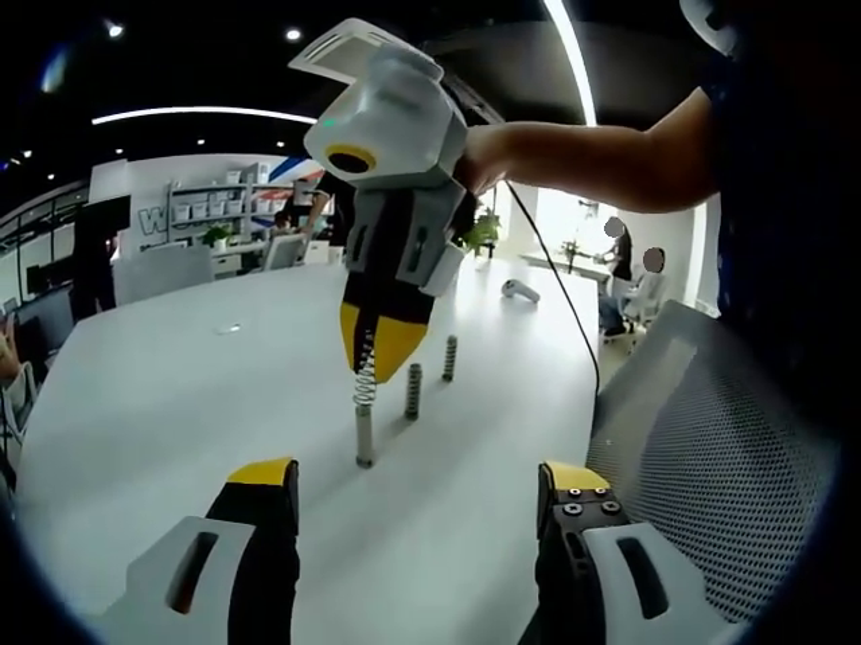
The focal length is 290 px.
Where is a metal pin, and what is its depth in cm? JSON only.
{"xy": [452, 339], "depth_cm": 34.7}
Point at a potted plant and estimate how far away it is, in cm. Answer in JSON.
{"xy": [217, 235], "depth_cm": 261.8}
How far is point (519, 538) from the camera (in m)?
0.15
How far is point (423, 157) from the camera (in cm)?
12.1
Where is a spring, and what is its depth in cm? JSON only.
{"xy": [366, 376], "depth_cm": 18.7}
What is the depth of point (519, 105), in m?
3.14
